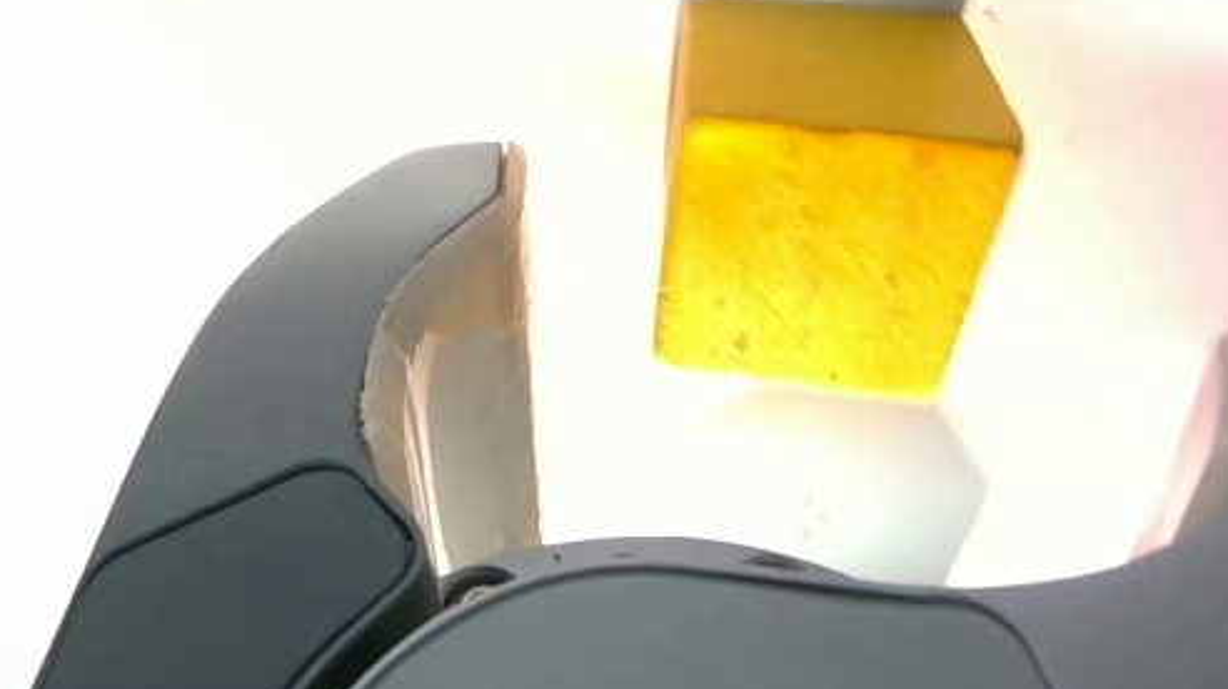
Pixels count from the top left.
estimated width of the yellow cube (cm): 3.8
